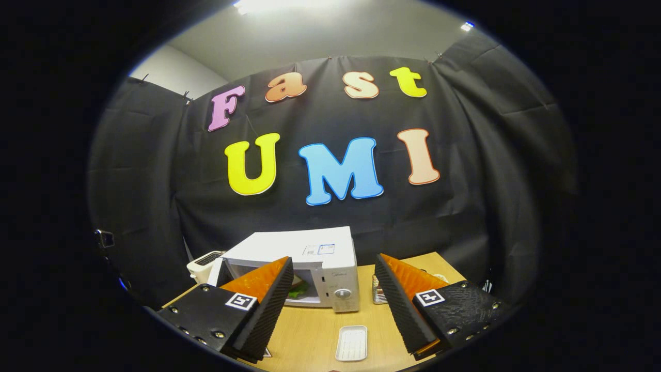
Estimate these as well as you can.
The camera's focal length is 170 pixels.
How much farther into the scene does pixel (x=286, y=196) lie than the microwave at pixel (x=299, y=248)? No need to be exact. about 27 cm
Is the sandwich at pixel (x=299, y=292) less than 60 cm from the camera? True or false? true
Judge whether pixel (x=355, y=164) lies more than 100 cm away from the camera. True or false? false
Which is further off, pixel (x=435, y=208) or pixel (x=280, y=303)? pixel (x=435, y=208)
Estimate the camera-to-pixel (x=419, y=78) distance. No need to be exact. about 68 cm
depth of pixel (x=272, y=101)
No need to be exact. about 72 cm
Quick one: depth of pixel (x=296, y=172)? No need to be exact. about 72 cm
